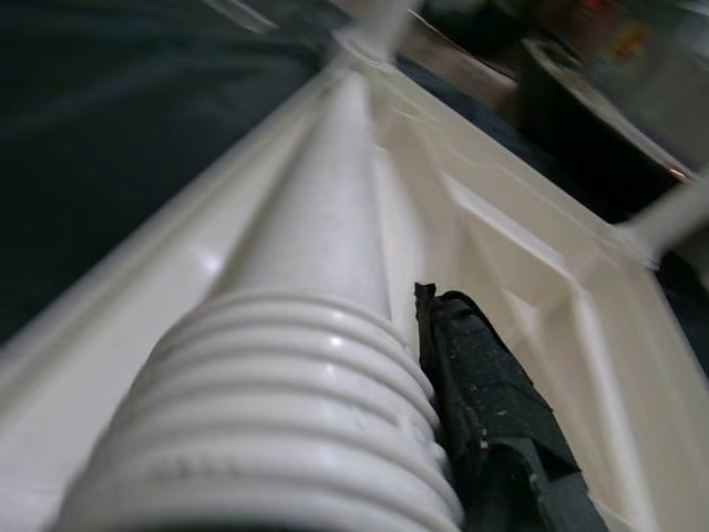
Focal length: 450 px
<question>How much distance separates the camera from the point at (397, 355) in inches? Return JSON.</question>
<answer>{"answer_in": 3}</answer>
<question>Distance between the point at (217, 93) and the point at (511, 403) please
Report lengths in inches. Return JSON.</question>
<answer>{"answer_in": 10}</answer>
<question>Between the point at (397, 355) and the point at (136, 200), what's the distance in inches? Return JSON.</question>
<answer>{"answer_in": 6}</answer>
<question>The point at (480, 444) or the point at (136, 200), which one's closer? Return JSON.</question>
<answer>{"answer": "point at (480, 444)"}</answer>
